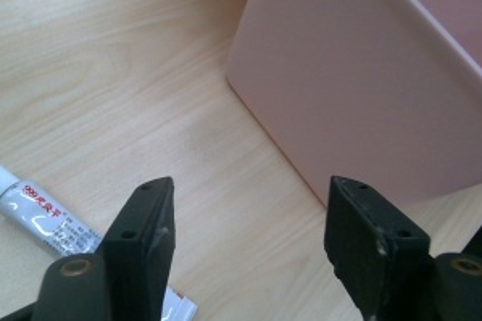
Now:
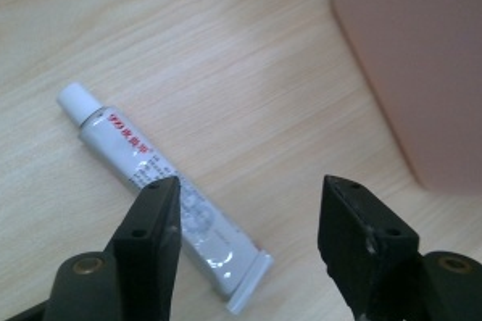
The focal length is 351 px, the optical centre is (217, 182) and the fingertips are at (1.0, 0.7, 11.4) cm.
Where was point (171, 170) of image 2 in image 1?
[84, 229]
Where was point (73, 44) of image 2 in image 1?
out of view
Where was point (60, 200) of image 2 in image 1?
out of view
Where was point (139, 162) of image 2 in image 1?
[53, 225]
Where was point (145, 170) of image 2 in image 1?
[59, 231]
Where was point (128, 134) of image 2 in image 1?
[41, 201]
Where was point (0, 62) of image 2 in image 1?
out of view
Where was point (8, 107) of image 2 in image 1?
out of view
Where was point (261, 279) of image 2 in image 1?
out of view
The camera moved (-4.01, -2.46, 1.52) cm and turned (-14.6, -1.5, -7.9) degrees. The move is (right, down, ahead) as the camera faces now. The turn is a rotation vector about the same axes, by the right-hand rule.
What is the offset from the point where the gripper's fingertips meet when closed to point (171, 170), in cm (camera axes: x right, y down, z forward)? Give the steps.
In image 1: (84, 229)
Lens distortion: small
With the camera's turn undone = (84, 229) rotated by (14.6, 1.5, 7.9) degrees = (95, 121)
Disparity in x = 95 − 171 = -76 px
Pixels from centre = 95 − 217 = -122 px
Depth = (focal length × move right − pixels from centre × move ahead) ÷ disparity = (351 × (-4.01) − (-122) × 1.52) ÷ (-76) = (-1407.51 − (-185.44)) ÷ (-76) = -1222.07 ÷ (-76) = 16.1 cm
Right of the camera = (x − centre x) × depth ÷ focal length = (171 − 217) × 16.1 ÷ 351 = -2.1 cm
Down from the camera = (y − centre y) × depth ÷ focal length = (170 − 182) × 16.1 ÷ 351 = -0.6 cm
From the fingertips = (right, down, depth) − fingertips = (-2.1, -0.6, 16.1) − (1.0, 0.7, 11.4) = (-3.1, -1.3, 4.7) cm
Is that point where the fingertips would close? no
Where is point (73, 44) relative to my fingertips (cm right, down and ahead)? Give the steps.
In image 1: out of view, so can't triangulate
Estimated depth ≈ 16.7 cm
Right of the camera = (x − centre x) × depth ÷ focal length = (73 − 217) × 16.7 ÷ 351 = -6.9 cm
Down from the camera = (y − centre y) × depth ÷ focal length = (44 − 182) × 16.7 ÷ 351 = -6.6 cm
From the fingertips = (right, down, depth) − fingertips = (-6.9, -6.6, 16.7) − (1.0, 0.7, 11.4) = (-7.9, -7.3, 5.3) cm
Is that point where the fingertips would close? no
